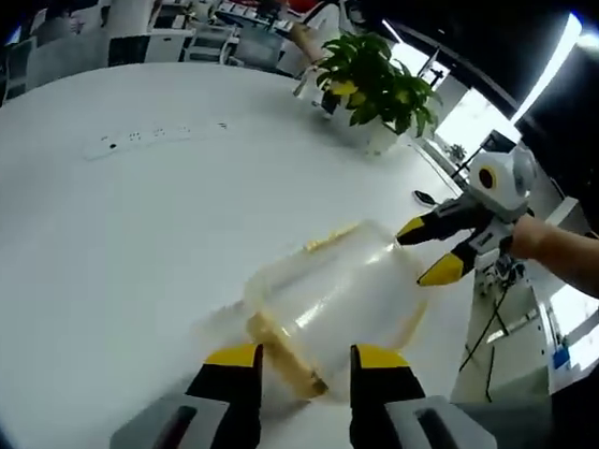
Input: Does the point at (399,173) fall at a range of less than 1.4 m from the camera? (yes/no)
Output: Yes.
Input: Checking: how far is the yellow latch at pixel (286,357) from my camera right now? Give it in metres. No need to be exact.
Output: 0.11 m.
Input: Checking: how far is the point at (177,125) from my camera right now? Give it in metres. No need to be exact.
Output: 0.33 m.
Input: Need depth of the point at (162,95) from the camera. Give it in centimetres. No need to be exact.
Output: 39 cm.
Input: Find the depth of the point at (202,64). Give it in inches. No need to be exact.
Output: 26 in.
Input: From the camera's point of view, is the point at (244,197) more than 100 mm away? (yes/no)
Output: Yes.
